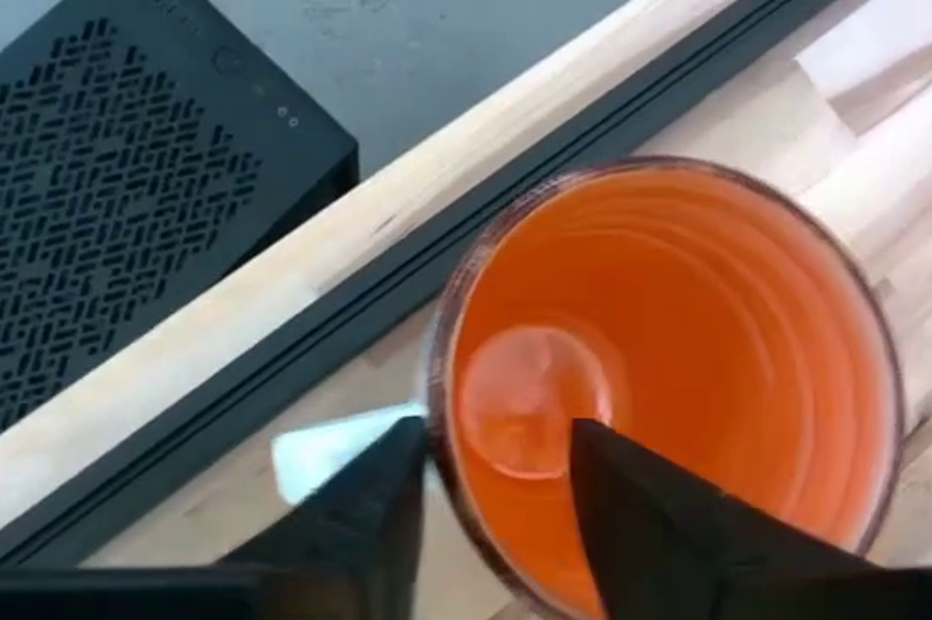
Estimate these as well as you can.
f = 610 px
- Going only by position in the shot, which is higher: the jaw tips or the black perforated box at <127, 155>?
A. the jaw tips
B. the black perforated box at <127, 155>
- B
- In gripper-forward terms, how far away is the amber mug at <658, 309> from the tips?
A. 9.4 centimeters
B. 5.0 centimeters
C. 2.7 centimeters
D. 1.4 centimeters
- C
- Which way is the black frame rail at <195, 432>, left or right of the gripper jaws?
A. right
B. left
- B
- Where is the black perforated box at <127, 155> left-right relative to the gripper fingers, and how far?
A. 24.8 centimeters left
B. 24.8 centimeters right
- A
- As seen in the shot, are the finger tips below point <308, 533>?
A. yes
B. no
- B
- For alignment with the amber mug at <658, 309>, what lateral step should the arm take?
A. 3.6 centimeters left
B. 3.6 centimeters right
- B
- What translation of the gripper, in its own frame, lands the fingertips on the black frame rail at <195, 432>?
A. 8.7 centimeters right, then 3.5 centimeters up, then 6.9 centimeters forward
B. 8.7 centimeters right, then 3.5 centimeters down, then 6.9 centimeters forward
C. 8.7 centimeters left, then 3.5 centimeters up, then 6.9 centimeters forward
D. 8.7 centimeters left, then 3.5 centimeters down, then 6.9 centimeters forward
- D
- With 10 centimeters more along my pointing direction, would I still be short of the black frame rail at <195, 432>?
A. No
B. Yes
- A
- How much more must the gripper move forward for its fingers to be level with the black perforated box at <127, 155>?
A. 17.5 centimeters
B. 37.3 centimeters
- B
